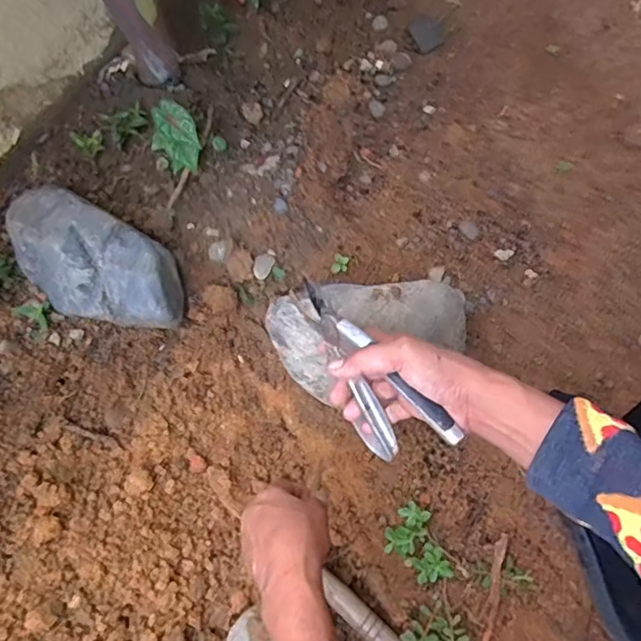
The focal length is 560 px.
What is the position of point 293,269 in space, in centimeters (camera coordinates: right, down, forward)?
(-3.3, -6.2, 68.5)

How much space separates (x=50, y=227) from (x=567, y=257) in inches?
24.22

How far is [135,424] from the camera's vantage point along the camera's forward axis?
64.6 cm

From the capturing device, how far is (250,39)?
83.4 centimetres

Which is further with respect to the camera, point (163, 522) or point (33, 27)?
point (33, 27)

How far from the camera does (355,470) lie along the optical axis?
623 millimetres

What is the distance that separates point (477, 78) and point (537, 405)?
0.60 m

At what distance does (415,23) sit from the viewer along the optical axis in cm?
86.3

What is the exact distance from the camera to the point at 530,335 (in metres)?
0.68

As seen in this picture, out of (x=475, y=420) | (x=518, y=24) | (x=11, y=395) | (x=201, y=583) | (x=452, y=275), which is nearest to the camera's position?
(x=475, y=420)

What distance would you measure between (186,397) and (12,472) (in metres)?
0.19

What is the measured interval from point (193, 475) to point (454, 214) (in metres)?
0.46

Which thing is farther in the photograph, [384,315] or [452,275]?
[452,275]

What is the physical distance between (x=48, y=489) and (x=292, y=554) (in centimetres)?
30.3

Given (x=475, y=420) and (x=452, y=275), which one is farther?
(x=452, y=275)

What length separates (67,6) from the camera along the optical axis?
0.66 meters

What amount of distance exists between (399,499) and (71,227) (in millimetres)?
450

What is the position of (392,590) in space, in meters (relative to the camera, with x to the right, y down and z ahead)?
(0.074, 0.276, 0.572)

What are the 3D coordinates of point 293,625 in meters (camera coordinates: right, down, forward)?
(-0.017, 0.192, 0.353)

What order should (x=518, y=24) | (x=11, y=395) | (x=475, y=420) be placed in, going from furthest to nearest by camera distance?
1. (x=518, y=24)
2. (x=11, y=395)
3. (x=475, y=420)

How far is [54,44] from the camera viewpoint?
673 mm

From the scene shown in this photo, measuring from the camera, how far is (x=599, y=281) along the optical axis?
28.03 inches

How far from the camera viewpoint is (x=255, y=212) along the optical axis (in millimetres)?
691
